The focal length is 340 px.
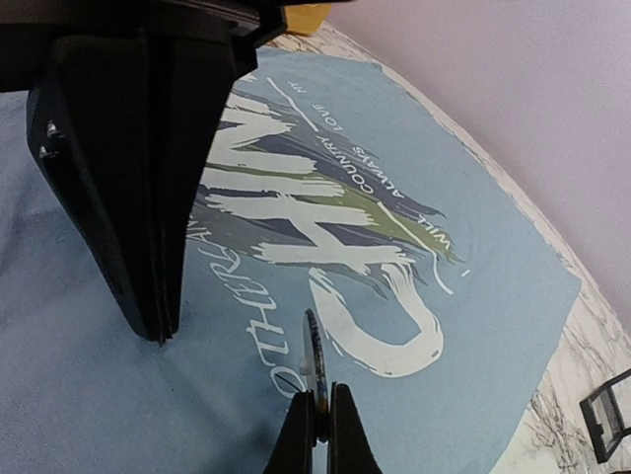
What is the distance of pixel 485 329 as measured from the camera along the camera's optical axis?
226 millimetres

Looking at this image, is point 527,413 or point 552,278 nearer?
point 527,413

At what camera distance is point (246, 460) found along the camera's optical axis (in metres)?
0.113

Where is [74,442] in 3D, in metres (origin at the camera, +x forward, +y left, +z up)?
(0.088, 0.086, -0.076)

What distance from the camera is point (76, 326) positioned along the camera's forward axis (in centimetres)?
11.5

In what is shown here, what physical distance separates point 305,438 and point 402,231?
210mm

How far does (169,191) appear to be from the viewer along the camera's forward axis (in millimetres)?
76

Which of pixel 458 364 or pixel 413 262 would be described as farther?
pixel 413 262

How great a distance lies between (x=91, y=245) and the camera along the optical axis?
88 mm

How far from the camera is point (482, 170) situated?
44.3 centimetres

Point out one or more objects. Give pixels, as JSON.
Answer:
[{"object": "brooch", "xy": [313, 357]}]

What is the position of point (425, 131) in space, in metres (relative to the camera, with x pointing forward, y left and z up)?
(0.432, -0.161, 0.140)

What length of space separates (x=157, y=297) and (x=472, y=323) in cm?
21.9

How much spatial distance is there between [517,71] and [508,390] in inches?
20.39

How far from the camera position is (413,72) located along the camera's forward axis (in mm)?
606

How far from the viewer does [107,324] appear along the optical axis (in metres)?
0.123

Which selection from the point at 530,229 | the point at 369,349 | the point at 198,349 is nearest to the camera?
the point at 198,349

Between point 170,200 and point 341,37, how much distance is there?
0.685m
